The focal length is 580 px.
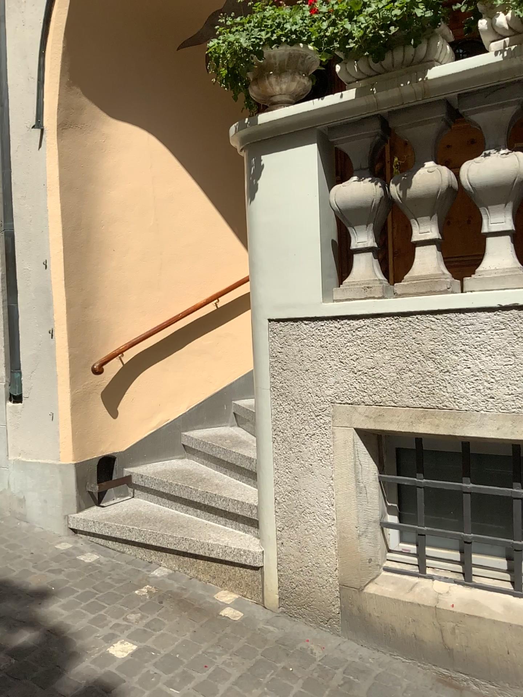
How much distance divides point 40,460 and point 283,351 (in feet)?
6.07

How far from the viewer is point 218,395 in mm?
4156

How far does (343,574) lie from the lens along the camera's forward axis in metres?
2.57

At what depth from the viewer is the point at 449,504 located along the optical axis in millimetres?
2541

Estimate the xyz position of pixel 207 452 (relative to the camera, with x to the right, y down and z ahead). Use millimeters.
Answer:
(-335, 637, 3508)

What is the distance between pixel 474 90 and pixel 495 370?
1.06 m

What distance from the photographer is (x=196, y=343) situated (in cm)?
410

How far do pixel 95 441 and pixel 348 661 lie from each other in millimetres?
2030

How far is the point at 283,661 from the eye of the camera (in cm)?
238

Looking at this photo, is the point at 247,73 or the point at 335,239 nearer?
the point at 335,239

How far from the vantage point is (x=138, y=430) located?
3.89 meters

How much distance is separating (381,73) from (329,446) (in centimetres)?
158

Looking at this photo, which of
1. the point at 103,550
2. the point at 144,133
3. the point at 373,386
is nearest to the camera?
the point at 373,386

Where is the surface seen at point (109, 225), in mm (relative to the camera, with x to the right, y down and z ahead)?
(-995, -780, 3766)

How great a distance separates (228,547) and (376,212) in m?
1.75

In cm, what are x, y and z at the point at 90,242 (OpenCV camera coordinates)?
(-109, -66, 368)

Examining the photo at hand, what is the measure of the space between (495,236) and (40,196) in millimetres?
2617

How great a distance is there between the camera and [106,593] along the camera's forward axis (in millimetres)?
2812

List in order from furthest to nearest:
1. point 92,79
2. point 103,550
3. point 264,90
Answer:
point 92,79, point 103,550, point 264,90

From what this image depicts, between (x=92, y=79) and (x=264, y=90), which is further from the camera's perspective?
(x=92, y=79)

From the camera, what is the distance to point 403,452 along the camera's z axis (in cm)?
264

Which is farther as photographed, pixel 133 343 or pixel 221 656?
pixel 133 343

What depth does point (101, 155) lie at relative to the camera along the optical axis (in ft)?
12.2
